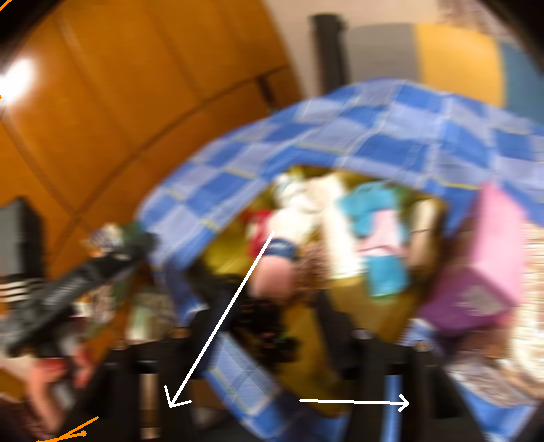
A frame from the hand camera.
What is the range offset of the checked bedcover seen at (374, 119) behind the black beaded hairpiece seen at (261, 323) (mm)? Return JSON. {"value_mm": 238}
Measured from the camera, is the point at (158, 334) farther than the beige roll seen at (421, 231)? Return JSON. {"value": true}
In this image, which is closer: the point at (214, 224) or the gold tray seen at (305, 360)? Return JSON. {"value": "gold tray seen at (305, 360)"}
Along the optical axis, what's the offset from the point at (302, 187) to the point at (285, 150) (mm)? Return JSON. {"value_mm": 172}
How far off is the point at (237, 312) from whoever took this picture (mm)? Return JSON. {"value_mm": 240}
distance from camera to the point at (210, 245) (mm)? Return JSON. {"value_mm": 310}
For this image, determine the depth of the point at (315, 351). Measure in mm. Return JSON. {"value_mm": 203}
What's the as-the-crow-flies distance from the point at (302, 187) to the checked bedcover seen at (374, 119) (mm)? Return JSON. {"value_mm": 366}
